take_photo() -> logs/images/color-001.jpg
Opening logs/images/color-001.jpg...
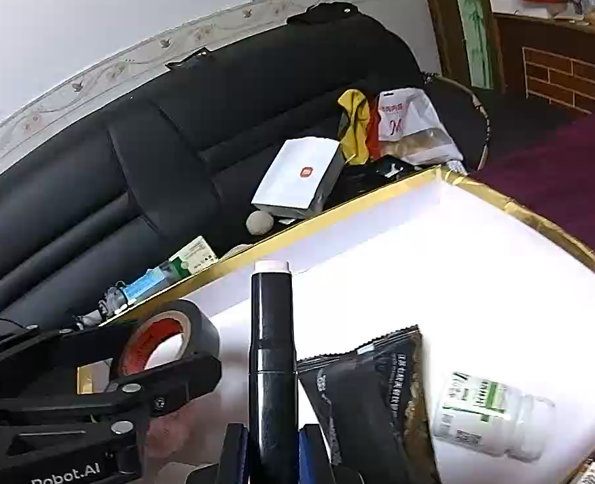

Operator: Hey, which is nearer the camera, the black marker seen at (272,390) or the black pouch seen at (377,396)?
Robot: the black marker
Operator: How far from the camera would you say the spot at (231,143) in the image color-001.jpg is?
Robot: 1.054 m
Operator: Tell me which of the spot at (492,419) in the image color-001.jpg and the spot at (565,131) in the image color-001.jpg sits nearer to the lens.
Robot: the spot at (492,419) in the image color-001.jpg
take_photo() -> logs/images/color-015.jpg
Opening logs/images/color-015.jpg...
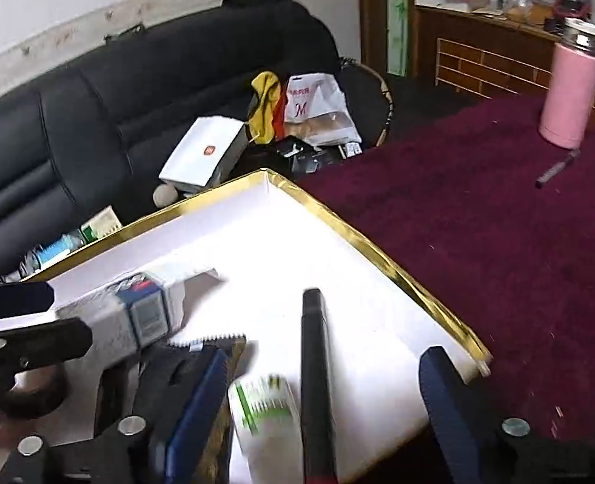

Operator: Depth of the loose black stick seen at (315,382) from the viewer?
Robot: 0.177 m
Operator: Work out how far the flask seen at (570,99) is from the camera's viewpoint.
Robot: 0.361 m
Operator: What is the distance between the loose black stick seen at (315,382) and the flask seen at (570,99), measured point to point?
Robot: 0.467 m
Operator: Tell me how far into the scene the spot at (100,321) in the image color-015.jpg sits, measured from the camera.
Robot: 0.191 m
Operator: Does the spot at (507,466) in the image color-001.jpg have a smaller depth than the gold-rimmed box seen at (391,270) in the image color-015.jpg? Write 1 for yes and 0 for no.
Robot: 1
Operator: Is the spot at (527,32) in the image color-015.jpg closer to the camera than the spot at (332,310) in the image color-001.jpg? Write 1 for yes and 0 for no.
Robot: 0
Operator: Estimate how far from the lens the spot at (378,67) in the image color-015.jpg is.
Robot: 1.499 m
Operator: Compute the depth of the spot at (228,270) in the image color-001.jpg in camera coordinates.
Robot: 0.278 m
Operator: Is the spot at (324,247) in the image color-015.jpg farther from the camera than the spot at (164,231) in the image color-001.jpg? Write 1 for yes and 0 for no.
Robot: 0
